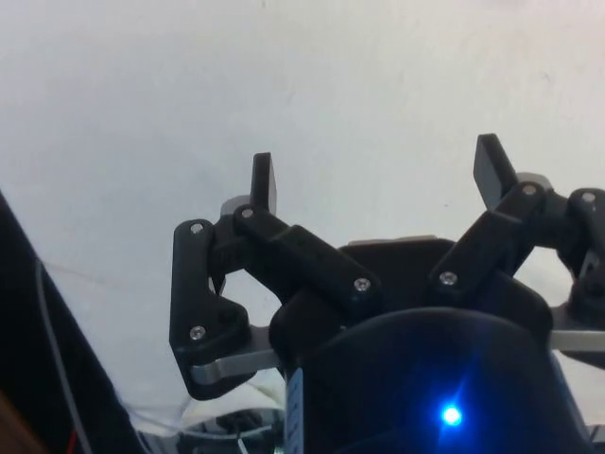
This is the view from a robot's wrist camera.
What is the depth value of pixel (231,181)? (in centimetres)
Answer: 59.1
what is distance of pixel (488,50) to the camera
(in centimetres)
Answer: 49.9
Looking at this photo, would you say pixel (19,392) is nearer to the camera than pixel (36,28)?
Answer: no
Camera distance of pixel (320,90)? (in centimetres)
Answer: 52.2
What depth would a depth sensor at the camera report for pixel (211,59)? (in centimetres)
Answer: 50.0
distance camera pixel (76,263)
(in centimetres)
Answer: 67.2
